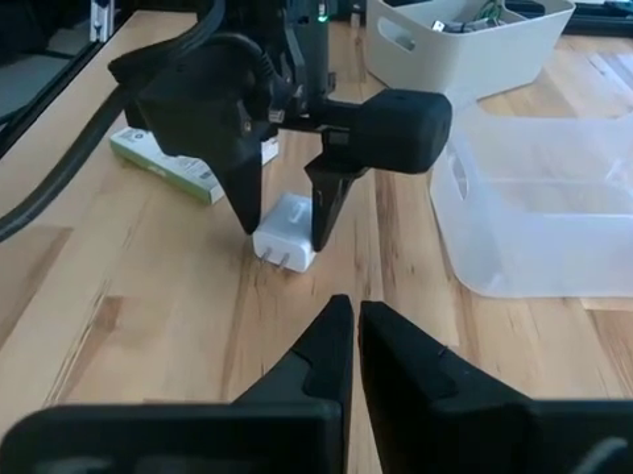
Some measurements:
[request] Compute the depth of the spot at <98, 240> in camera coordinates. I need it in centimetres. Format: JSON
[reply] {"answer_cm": 30.3}
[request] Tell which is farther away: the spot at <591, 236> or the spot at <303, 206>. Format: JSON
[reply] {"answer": "spot at <303, 206>"}
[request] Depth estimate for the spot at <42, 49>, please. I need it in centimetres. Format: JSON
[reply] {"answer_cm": 240.9}
